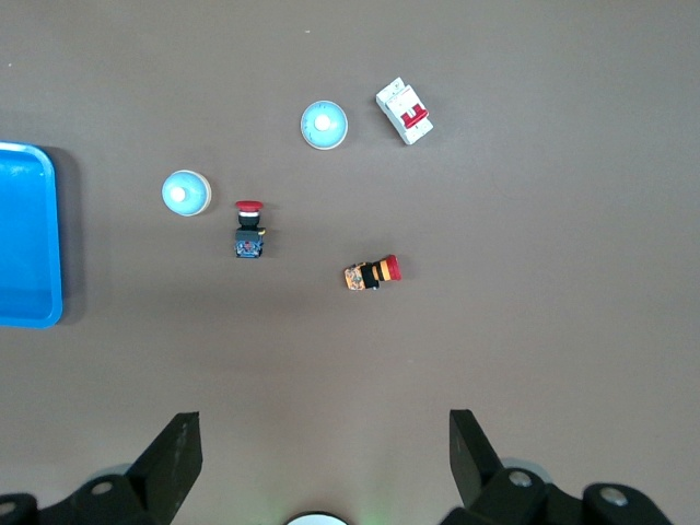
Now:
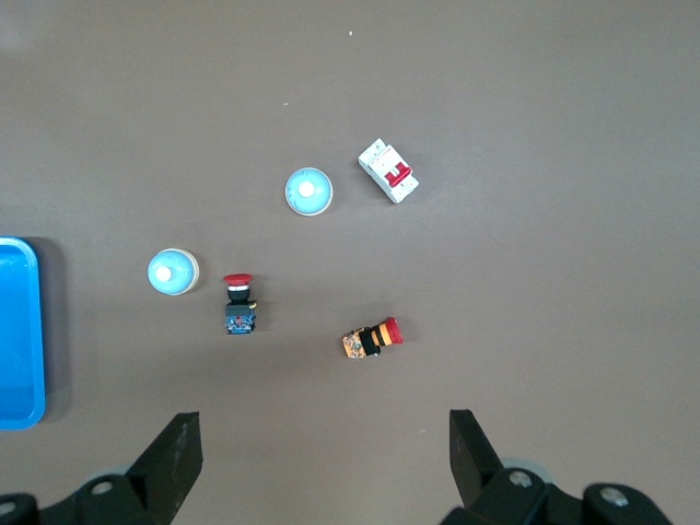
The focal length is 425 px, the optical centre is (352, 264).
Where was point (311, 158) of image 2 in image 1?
[329, 91]
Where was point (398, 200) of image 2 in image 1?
[411, 142]
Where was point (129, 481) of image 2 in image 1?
on the gripper
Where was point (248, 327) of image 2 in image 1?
[256, 252]
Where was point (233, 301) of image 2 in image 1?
[243, 226]
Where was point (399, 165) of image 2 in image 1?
[416, 107]
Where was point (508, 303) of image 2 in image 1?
[503, 252]
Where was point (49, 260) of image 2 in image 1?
[65, 171]
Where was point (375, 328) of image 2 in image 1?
[376, 264]
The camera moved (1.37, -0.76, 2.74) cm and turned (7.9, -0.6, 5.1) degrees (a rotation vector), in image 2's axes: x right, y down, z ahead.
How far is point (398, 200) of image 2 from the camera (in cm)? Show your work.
In image 1: (411, 142)
Lens distortion: small
With the camera's turn undone = (411, 142) rotated by (-7.9, 0.6, -5.1) degrees = (406, 198)
Disparity in x = 406 − 398 = 8 px, too small to triangulate
Depth by eye ≈ 55.3 cm
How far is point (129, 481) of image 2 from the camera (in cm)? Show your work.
In image 1: it moves with the camera, so can't triangulate
Depth by eye ≈ 10.9 cm
